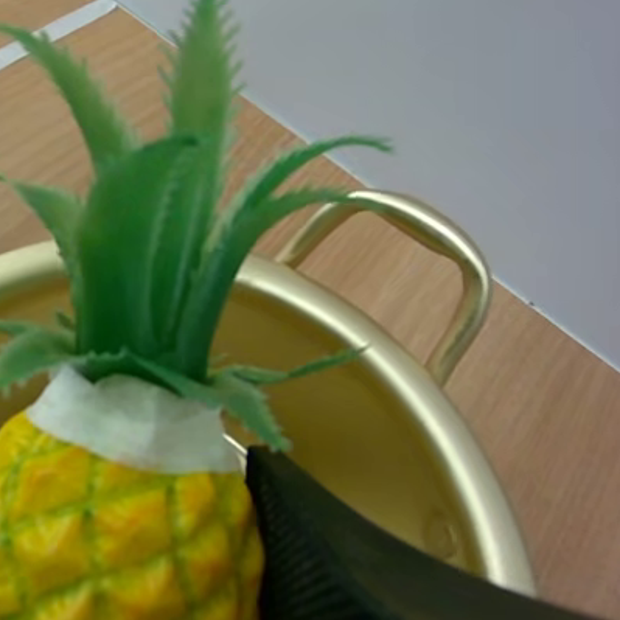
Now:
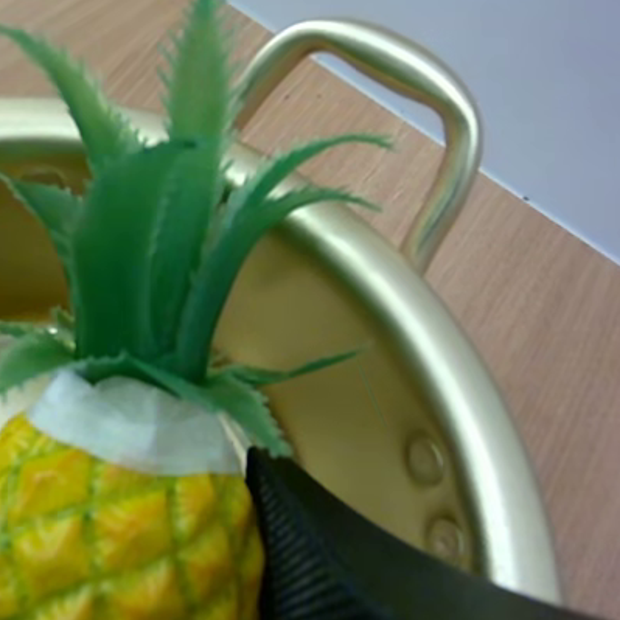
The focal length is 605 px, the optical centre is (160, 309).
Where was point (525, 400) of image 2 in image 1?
[528, 484]
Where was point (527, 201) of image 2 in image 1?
[532, 306]
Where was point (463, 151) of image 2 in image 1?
[477, 298]
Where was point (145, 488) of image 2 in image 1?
moved
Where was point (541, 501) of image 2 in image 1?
[531, 574]
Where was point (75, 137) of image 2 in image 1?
hidden
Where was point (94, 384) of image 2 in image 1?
moved
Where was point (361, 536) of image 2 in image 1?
on the gripper
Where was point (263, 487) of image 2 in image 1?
on the gripper
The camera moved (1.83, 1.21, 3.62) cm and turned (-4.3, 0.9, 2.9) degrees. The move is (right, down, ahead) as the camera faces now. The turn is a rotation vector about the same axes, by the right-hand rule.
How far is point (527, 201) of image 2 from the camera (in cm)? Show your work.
Match in image 1: (532, 306)
Lens distortion: small
Without the rotation = (532, 306) rotated by (4.3, -0.9, -2.9) degrees = (519, 242)
Parallax in y = 242 - 201 = 41 px
Pixels from centre = 242 - 309 = -67 px
Depth = (focal length * move down - pixels from centre * move ahead) / parallax = (605 * 1.21 - (-67) * 3.62) / 41 = (732.05 - (-242.54)) / 41 = 974.59 / 41 = 23.8 cm
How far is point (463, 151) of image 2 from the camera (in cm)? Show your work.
Match in image 1: (477, 298)
Lens distortion: small
Without the rotation = (477, 298) rotated by (4.3, -0.9, -2.9) degrees = (464, 237)
Parallax in y = 237 - 151 = 86 px
Pixels from centre = 237 - 309 = -72 px
Depth = (focal length * move down - pixels from centre * move ahead) / parallax = (605 * 1.21 - (-72) * 3.62) / 86 = (732.05 - (-260.64)) / 86 = 992.69 / 86 = 11.5 cm
